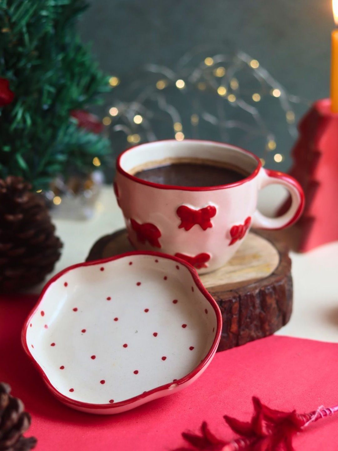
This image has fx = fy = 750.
[request] Does the white polka dot plate at (122,332) fit in 300 mm of space side to side? Yes or no?
[reply] Yes.
[request] I'm curious how wide the red rim of plate at (153,390) is.
[reply] About 116 mm.
[request] Check the length of the wooden log slice coaster at (237,285).
[reply] About 141 mm.
[request] How long is the white ceramic mug at (196,207)?
[reply] About 125 mm.
[request] In this picture, how far from the camera is the white polka dot plate at (122,332)?
[reply] About 478 mm.
[request] How long would the red rim of mug at (189,188) be if I held it up to a ruler?
[reply] About 94 mm.
[request] Distance from the white ceramic mug at (196,207) to the white polka dot plate at (122,332)?
[reply] About 93 mm.
